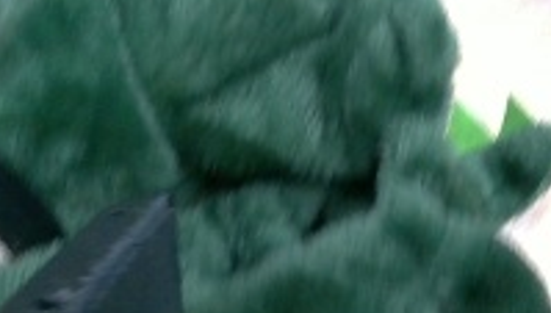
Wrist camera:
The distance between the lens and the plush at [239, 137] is 15.2 centimetres.
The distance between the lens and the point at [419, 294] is 11.6 centimetres.
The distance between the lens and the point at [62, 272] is 7.5 centimetres.
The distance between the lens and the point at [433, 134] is 14.6 centimetres.
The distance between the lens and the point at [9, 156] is 13.4 centimetres.
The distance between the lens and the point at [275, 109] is 15.4 centimetres.
